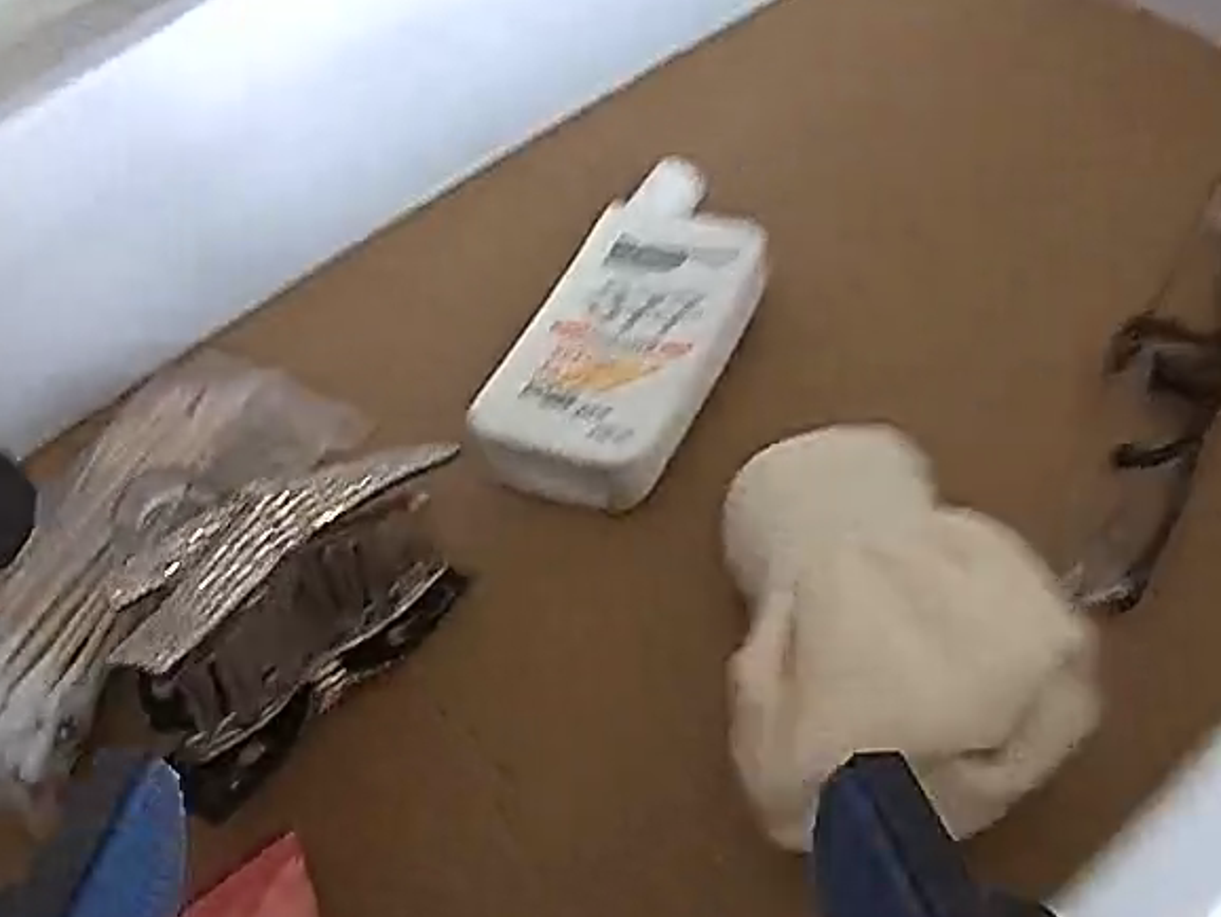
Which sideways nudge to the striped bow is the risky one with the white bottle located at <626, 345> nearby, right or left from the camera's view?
right
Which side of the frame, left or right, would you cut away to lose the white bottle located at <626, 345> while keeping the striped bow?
right
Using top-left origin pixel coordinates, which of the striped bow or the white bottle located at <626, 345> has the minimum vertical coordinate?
the white bottle
